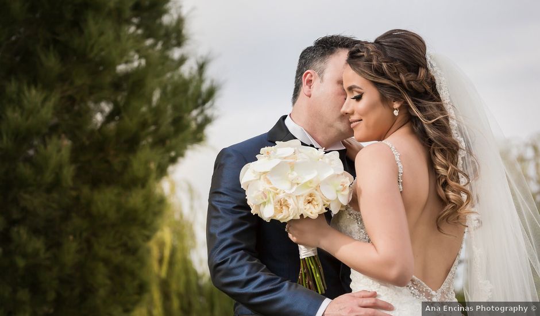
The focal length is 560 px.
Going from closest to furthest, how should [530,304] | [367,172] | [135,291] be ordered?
[367,172], [530,304], [135,291]

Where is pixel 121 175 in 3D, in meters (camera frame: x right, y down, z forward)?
(-1.52, 0.18, 5.75)

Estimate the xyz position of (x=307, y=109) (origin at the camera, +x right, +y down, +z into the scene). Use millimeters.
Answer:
(205, -264, 3047)

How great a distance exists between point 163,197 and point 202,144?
1097 millimetres

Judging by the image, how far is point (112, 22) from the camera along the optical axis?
5.77 meters

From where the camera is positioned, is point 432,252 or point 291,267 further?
point 291,267

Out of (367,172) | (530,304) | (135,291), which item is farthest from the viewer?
(135,291)

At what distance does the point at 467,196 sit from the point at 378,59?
672 mm

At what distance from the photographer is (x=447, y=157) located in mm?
2287

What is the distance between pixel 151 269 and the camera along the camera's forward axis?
6.08 meters

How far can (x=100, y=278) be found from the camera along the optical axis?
212 inches

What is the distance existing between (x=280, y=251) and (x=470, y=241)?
876 mm

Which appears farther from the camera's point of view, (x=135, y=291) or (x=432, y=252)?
(x=135, y=291)

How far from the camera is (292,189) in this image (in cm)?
208

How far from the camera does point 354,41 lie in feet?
9.98

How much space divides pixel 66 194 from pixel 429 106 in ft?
13.2

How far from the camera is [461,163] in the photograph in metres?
2.36

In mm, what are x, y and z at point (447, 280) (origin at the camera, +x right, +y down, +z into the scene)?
(737, 507, 2326)

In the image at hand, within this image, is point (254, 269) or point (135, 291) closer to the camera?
point (254, 269)

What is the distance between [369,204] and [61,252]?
401cm

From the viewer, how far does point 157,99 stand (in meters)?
6.14

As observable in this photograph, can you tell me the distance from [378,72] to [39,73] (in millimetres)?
4062

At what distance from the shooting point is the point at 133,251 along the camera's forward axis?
5719mm
